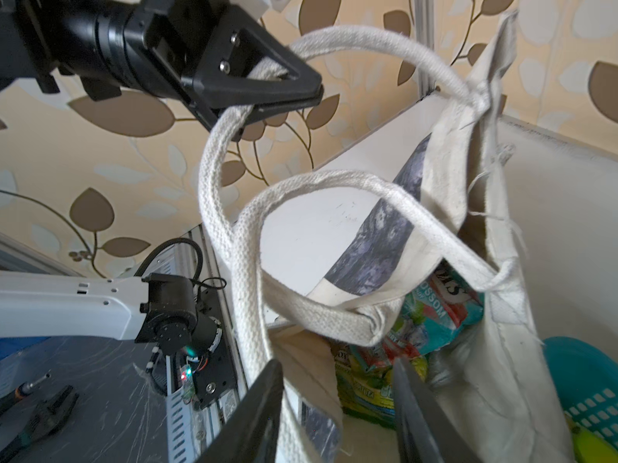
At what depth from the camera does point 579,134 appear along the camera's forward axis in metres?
0.45

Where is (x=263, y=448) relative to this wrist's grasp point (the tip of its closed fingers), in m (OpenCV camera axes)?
(-0.020, -0.002, -0.033)

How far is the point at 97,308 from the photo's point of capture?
339 millimetres

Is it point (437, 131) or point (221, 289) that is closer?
point (437, 131)

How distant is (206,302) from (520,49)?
78.2 centimetres

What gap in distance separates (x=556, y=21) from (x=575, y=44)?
5.0 cm

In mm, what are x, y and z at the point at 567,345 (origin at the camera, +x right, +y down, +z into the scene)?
(237, 99, 215)

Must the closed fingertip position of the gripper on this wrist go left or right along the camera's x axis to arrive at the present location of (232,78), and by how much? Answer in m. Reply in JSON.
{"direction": "left", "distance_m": 0.059}

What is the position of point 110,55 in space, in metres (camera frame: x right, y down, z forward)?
(-0.129, -0.108, 0.184)

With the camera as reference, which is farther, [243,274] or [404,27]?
[404,27]

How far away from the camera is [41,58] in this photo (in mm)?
196

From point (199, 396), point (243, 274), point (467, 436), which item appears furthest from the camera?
point (199, 396)

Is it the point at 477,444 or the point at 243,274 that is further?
the point at 477,444

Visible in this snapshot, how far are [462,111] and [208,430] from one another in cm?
48.7

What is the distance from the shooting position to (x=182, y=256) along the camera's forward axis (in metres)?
0.65

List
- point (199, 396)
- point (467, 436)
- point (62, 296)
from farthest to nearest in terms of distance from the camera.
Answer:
1. point (199, 396)
2. point (62, 296)
3. point (467, 436)

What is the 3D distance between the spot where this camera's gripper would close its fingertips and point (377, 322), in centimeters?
6.2

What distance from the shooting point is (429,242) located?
18.7 cm

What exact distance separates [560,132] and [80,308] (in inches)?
32.83

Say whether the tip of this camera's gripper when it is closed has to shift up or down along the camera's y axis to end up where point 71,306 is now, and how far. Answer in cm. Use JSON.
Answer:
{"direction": "down", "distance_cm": 3.0}

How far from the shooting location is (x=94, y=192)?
585 millimetres

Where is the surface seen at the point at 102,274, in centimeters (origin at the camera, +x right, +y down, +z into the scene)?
(-49.7, 9.7, 69.8)

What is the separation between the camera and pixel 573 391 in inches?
8.94

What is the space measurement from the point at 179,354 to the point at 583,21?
32.68 inches

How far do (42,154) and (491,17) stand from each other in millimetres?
894

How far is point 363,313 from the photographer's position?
0.15m

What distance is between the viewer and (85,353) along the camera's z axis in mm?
590
